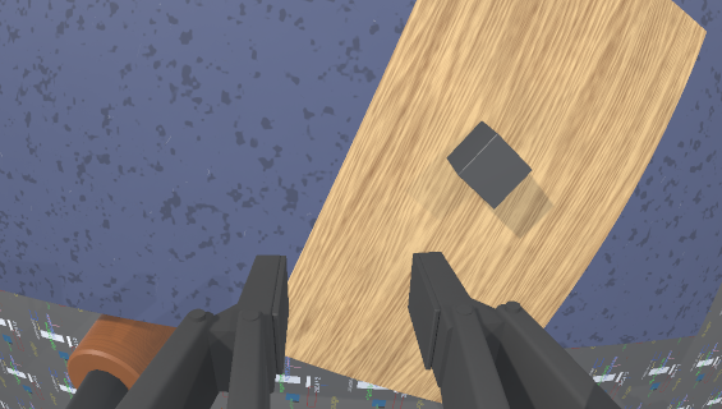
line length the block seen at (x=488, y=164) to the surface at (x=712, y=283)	0.303 metres
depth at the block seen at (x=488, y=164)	0.260 metres
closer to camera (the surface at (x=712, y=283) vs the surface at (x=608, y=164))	The surface at (x=608, y=164)
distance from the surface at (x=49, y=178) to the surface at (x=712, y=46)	0.522 metres
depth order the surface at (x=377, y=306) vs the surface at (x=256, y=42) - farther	The surface at (x=377, y=306)
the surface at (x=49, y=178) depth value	0.290 metres
